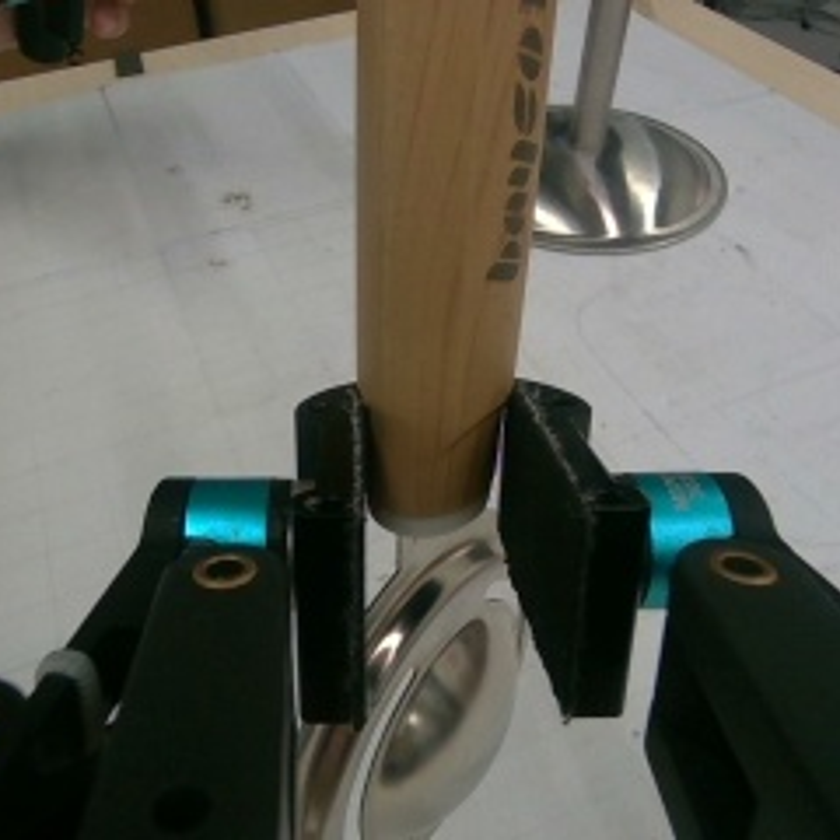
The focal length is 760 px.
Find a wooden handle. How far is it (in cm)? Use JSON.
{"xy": [453, 54], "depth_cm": 8.1}
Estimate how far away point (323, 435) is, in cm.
8.9
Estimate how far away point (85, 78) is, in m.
0.555
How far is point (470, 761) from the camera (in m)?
0.151
